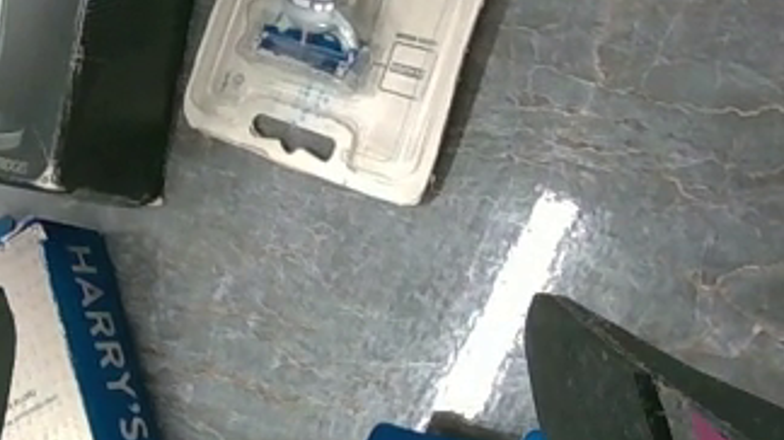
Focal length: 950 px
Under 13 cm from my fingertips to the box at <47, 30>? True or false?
false
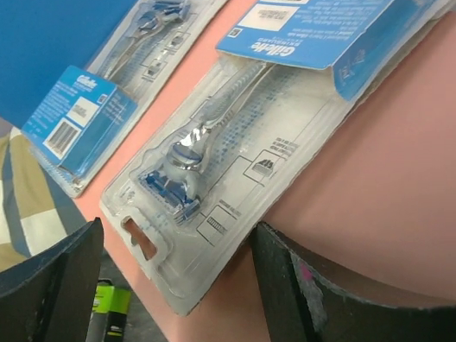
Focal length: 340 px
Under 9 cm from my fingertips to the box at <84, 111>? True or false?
false
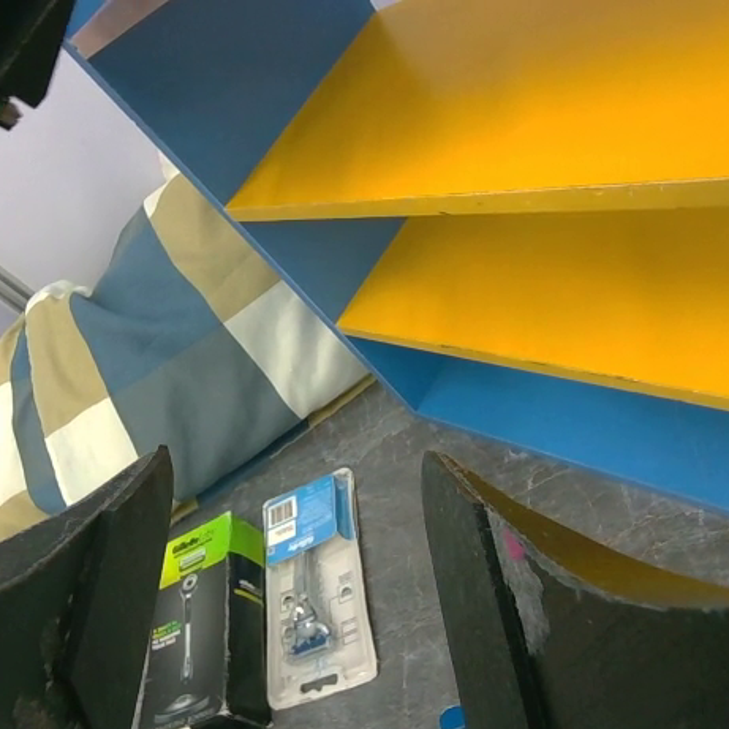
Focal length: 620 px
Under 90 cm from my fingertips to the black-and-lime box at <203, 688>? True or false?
true
